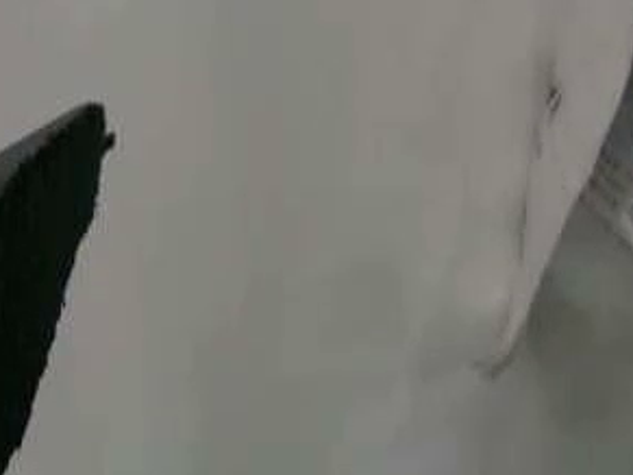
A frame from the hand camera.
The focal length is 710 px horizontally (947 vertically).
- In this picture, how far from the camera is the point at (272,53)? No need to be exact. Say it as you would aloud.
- thirty-eight centimetres
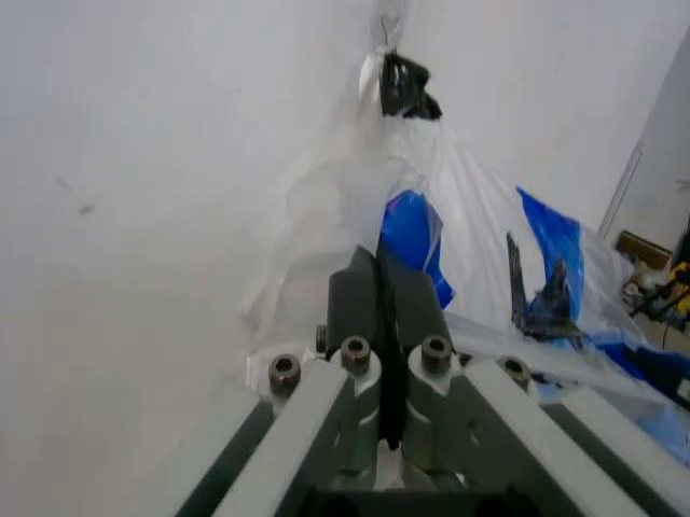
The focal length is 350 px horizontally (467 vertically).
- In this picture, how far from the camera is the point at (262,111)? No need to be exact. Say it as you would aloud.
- thirty-two centimetres
